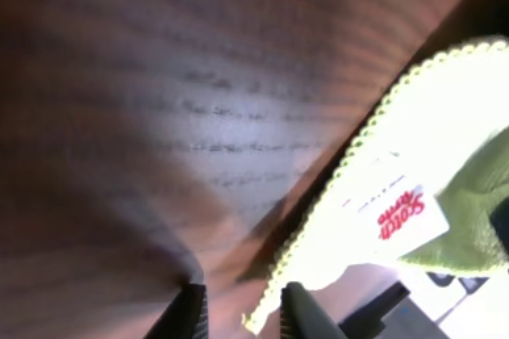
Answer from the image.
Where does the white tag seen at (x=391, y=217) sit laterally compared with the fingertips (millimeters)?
Right: 56 millimeters.

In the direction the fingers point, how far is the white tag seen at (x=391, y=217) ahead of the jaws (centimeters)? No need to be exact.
5 centimeters.

